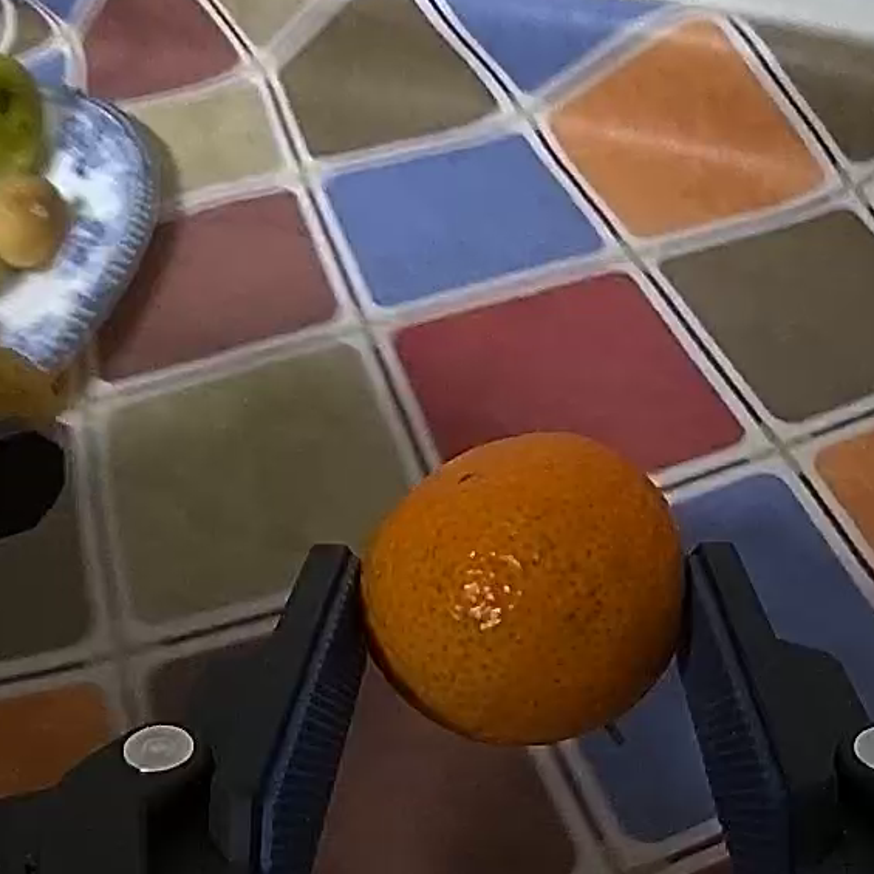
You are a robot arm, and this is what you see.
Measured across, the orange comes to 3.8 cm.
